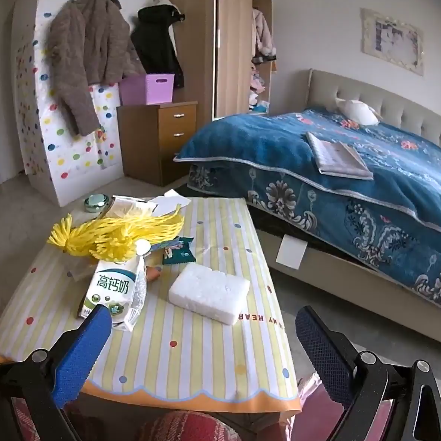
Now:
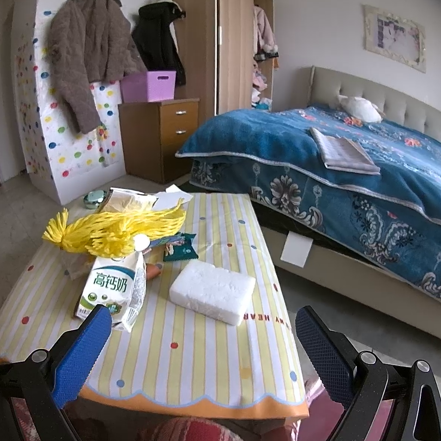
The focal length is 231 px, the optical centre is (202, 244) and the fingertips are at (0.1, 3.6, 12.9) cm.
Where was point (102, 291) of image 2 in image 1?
[105, 292]
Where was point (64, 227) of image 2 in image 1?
[68, 232]
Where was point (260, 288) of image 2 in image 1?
[254, 290]
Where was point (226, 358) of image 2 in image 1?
[222, 356]
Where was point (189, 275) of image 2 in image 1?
[187, 278]
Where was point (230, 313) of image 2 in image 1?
[226, 314]
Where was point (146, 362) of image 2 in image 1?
[146, 359]
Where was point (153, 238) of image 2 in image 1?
[153, 242]
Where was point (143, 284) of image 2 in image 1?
[144, 286]
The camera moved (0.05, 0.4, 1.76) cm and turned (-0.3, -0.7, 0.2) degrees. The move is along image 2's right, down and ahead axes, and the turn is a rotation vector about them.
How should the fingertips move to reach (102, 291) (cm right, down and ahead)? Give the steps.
Same point in image 1: (105, 292)
Lens distortion: too large to triangulate
Estimated depth ≈ 26.3 cm
Right of the camera ≈ -12.3 cm
Down from the camera ≈ 5.8 cm
Offset = (right, down, depth) - fingertips = (-12.3, 5.8, 26.3) - (0.1, 3.6, 12.9) = (-12.4, 2.2, 13.4) cm
If I closed now, would that point be between the fingertips? no
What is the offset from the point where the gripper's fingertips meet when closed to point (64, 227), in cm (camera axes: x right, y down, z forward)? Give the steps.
Same point in image 1: (68, 232)
Lens distortion: too large to triangulate
Estimated depth ≈ 26.1 cm
Right of the camera ≈ -17.9 cm
Down from the camera ≈ -2.1 cm
Offset = (right, down, depth) - fingertips = (-17.9, -2.1, 26.1) - (0.1, 3.6, 12.9) = (-18.0, -5.7, 13.2) cm
If I closed now, would that point be between the fingertips? no
